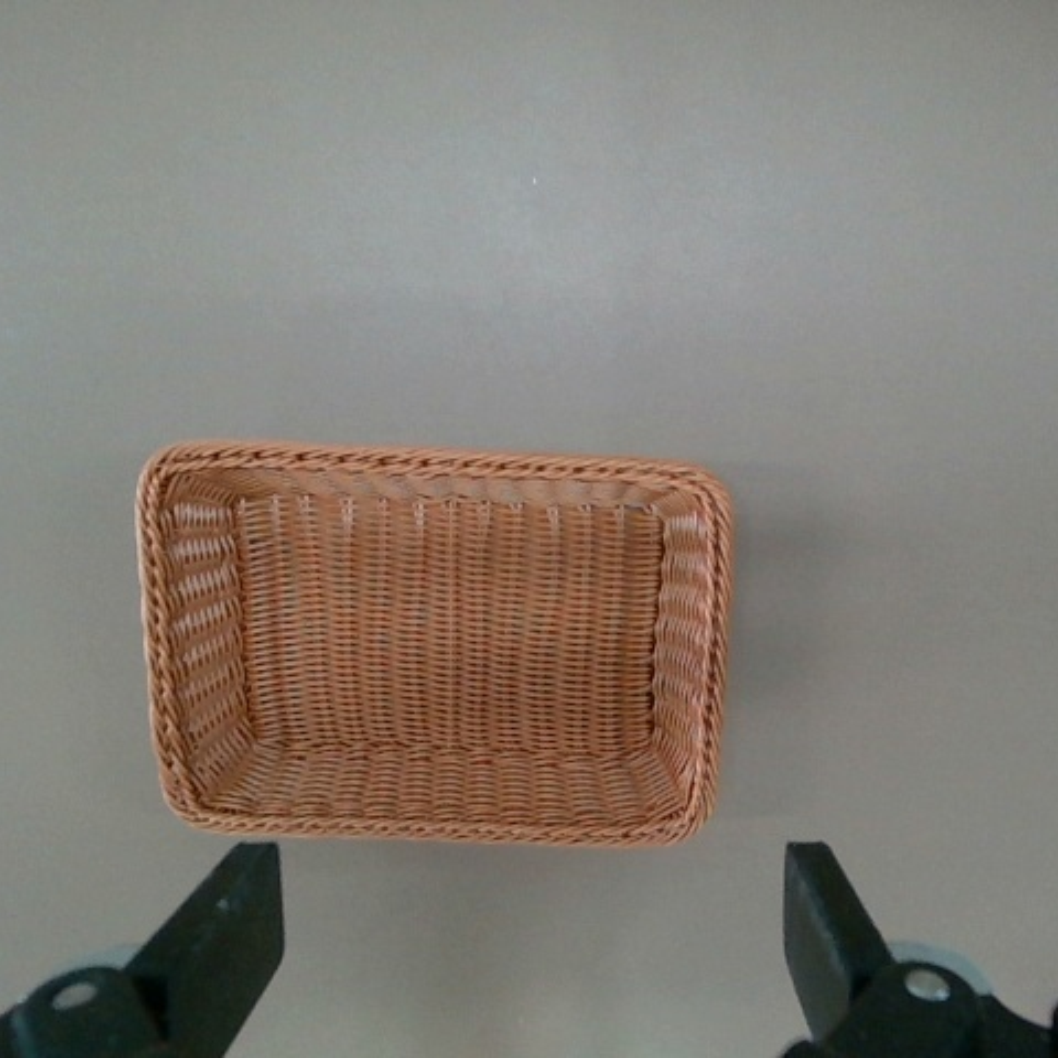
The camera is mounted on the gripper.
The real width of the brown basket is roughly 23.8 centimetres.
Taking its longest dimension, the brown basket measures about 34.1 centimetres.
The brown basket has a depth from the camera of 56.3 centimetres.
